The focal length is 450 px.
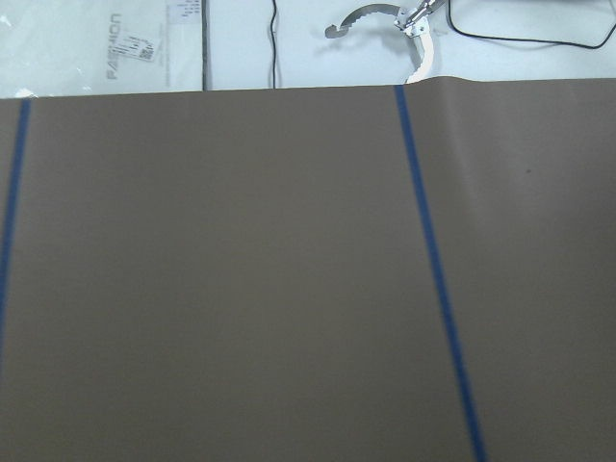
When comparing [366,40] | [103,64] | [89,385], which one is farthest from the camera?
[366,40]

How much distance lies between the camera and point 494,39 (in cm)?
59.7

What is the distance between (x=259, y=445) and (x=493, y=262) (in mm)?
262

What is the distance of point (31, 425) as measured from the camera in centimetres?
38.9

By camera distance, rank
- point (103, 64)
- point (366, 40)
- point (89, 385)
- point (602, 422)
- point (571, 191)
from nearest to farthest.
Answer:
point (602, 422) < point (89, 385) < point (571, 191) < point (103, 64) < point (366, 40)

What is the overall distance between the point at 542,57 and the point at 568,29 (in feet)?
0.23

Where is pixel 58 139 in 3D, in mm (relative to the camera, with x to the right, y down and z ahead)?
(-269, -102, 481)

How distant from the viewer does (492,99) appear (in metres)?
0.47

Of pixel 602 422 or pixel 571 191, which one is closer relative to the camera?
pixel 602 422

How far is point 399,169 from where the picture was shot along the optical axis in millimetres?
450

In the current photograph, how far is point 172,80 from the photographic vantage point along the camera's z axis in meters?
0.54

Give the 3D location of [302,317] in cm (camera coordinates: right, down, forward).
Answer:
(-0.5, 7.6, 40.6)

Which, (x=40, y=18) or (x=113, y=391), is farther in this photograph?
(x=40, y=18)

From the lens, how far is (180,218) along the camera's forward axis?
0.45 metres

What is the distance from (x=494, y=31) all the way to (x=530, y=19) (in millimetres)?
53

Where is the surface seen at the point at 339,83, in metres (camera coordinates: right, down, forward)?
(0.040, -0.194, 0.576)

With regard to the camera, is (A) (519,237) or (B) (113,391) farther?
(A) (519,237)

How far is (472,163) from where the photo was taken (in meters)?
0.45

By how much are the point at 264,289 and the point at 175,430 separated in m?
0.14

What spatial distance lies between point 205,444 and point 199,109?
1.089 feet

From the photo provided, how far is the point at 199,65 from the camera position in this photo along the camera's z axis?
54.9 cm

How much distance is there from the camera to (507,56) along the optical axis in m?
0.58

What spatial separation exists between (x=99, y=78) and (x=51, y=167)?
0.451 ft
